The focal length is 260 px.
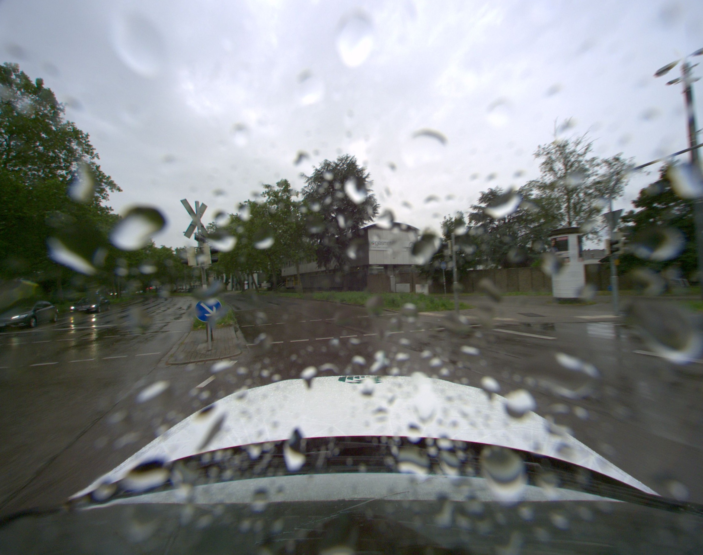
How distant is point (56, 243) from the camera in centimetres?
2271

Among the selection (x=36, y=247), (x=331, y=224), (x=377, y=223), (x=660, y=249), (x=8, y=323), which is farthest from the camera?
(x=377, y=223)

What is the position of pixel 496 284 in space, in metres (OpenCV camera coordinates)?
(13.85, 0.88, 26.02)

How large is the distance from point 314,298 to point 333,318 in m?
12.6

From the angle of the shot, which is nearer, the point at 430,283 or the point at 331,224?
the point at 430,283

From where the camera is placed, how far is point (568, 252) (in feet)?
47.7

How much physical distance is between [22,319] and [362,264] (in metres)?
29.6

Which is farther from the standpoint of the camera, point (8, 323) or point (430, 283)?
point (430, 283)

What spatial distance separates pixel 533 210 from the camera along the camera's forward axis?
2046cm

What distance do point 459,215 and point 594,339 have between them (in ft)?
70.5

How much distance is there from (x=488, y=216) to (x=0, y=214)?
57436 millimetres

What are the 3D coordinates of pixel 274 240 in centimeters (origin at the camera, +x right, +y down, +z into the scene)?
(-895, -377, 2856)

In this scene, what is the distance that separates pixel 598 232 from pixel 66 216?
124ft

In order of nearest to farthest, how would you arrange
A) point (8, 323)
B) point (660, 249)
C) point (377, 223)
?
point (8, 323) < point (660, 249) < point (377, 223)

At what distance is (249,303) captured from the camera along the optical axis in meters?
6.69

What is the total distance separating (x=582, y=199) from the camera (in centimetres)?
1933

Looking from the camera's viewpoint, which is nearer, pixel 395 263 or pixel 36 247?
pixel 36 247

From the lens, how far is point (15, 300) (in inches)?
1420

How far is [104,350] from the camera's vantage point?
211 inches

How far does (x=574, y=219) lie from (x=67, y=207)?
37.4 m

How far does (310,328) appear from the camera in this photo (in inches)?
367

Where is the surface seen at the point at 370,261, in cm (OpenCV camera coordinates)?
(188, -185, 3519)

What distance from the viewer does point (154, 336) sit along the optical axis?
5.90m
